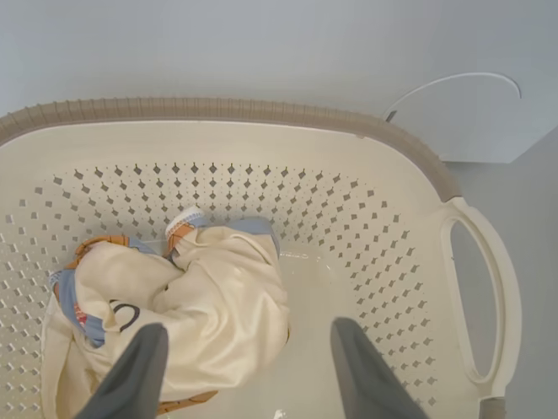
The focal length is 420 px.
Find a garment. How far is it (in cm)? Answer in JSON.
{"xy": [206, 289], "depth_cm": 23.0}
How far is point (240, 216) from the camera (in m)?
0.304
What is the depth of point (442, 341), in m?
0.236
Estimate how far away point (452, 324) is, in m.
0.228
